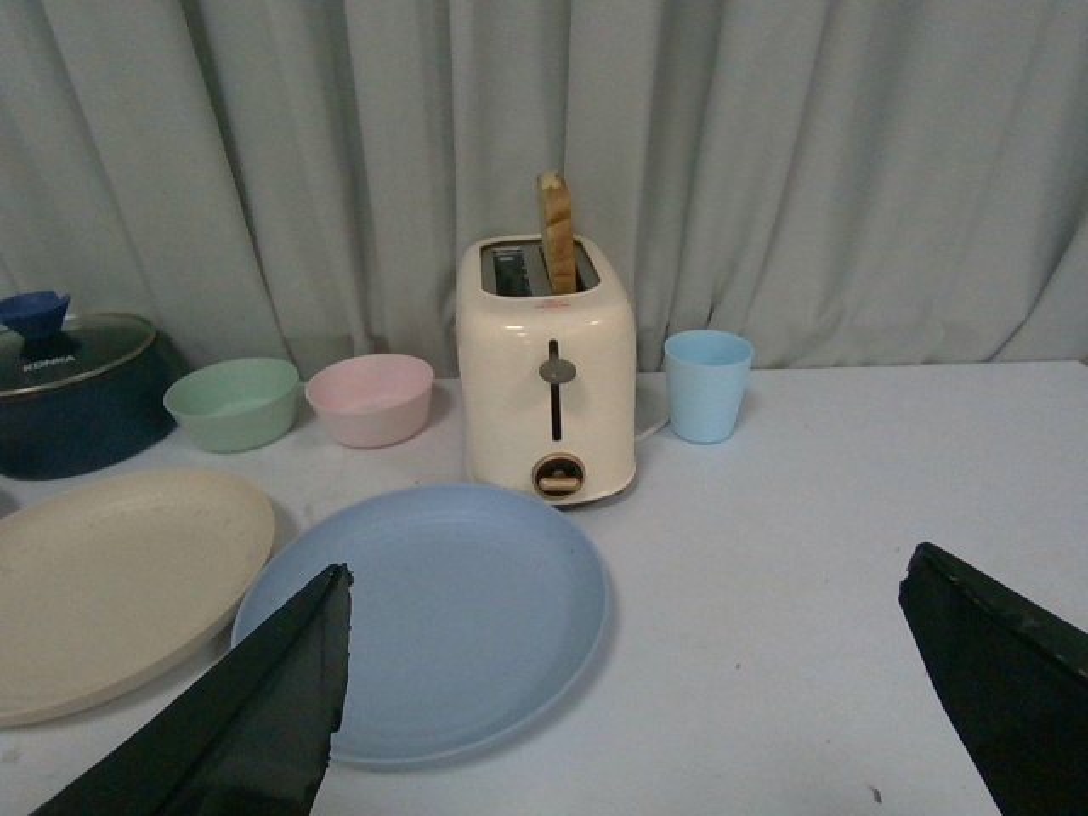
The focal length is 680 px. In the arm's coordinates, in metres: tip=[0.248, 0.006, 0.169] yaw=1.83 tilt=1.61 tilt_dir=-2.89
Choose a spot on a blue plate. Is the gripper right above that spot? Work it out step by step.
Blue plate: pixel (446, 617)
Spot straight below the gripper: below the image
Gap right in the image ~ -0.079 m
Gap up in the image ~ 0.244 m
Image right, in the arm's axes = (cos(yaw), sin(yaw)) = (cos(1.83), sin(1.83)) = (-0.256, 0.967)
Image up, in the arm's axes = (-sin(yaw), cos(yaw)) = (-0.967, -0.256)
Move = gap right * image right + gap up * image up = -0.079 * (-0.256, 0.967) + 0.244 * (-0.967, -0.256) = (-0.216, -0.139) m
Target = tip + move = (0.248, 0.006) + (-0.216, -0.139) = (0.032, -0.133) m
Length of the move = sqrt((-0.216)**2 + (-0.139)**2) = 0.257 m
Lined up (within 0.02 m)? 0.257 >= 0.02, so no
